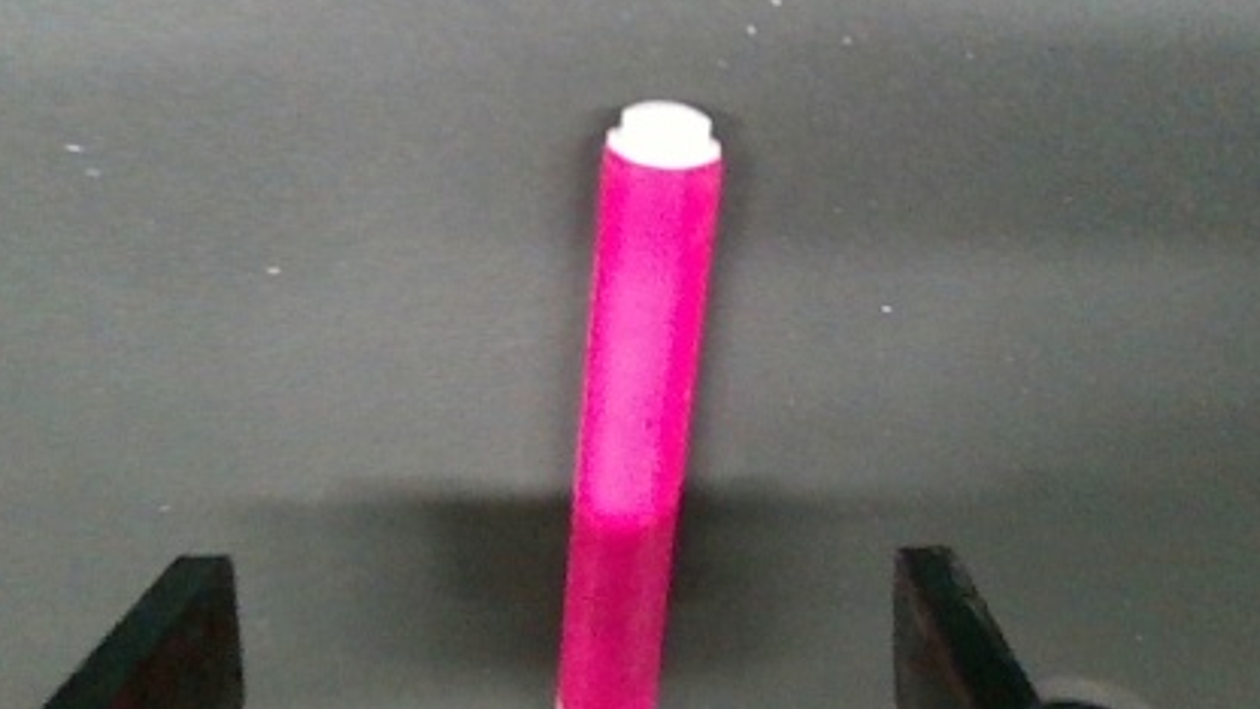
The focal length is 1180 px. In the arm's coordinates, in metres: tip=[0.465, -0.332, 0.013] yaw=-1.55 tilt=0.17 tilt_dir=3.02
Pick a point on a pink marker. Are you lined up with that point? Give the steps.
Pink marker: at (643, 477)
Spot straight below the gripper: (577, 587)
Offset right in the image ≈ 0.010 m
Offset up in the image ≈ 0.019 m
Image right, in the arm's axes = (cos(yaw), sin(yaw)) = (cos(-1.55), sin(-1.55)) = (0.021, -1.000)
Image up, in the arm's axes = (-sin(yaw), cos(yaw)) = (1.000, 0.021)
Move = offset right × image right + offset up × image up = 0.010 × (0.021, -1.000) + 0.019 × (1.000, 0.021) = (0.019, -0.010) m
New position = tip + move = (0.465, -0.332) + (0.019, -0.010) = (0.484, -0.342) m
Length of the move = √(0.019² + (-0.010)²) = 0.021 m
Lined up (within 0.02 m)? 0.021 ≥ 0.02, so no
